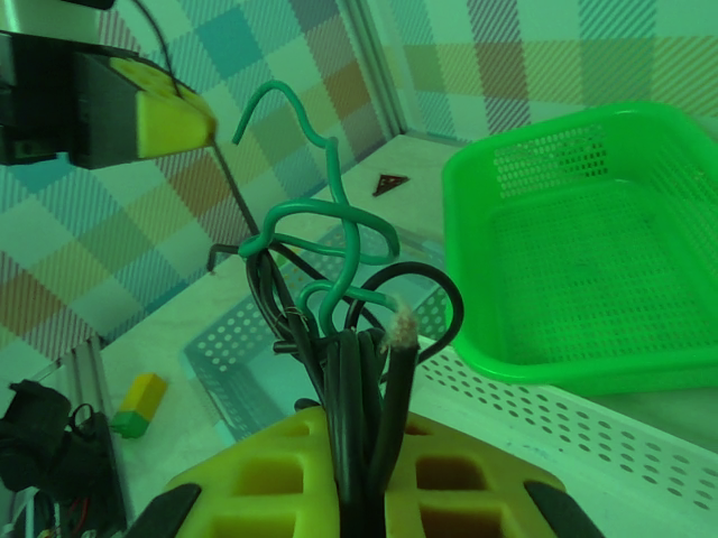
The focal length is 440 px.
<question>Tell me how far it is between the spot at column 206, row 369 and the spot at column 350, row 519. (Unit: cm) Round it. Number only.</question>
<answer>52</answer>
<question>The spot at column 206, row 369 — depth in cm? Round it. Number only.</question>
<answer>54</answer>
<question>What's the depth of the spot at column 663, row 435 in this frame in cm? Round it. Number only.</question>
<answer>27</answer>
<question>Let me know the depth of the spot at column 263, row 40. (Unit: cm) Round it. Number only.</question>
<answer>76</answer>
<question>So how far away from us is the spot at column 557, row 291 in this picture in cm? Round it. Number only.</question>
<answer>48</answer>
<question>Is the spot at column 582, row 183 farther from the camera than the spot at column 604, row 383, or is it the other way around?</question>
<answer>spot at column 582, row 183</answer>
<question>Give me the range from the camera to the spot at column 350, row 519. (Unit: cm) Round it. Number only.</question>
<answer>6</answer>
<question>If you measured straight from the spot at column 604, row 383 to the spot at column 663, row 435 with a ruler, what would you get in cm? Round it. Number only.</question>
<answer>8</answer>
